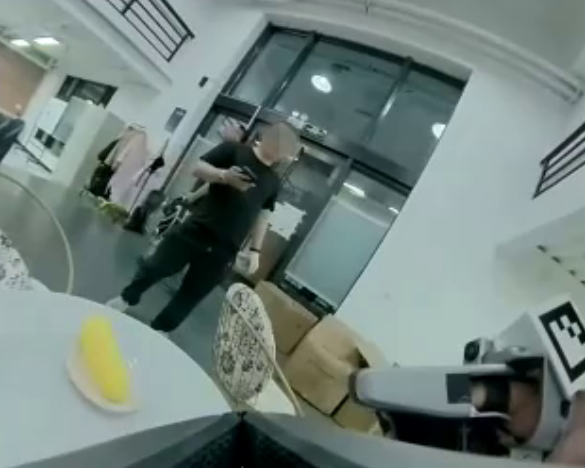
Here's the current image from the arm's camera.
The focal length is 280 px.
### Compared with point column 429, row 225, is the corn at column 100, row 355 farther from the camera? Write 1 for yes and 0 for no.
0

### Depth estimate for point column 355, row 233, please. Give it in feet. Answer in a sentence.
The camera sees point column 355, row 233 at a depth of 12.6 ft.

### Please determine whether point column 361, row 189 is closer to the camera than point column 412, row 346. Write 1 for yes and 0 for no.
0

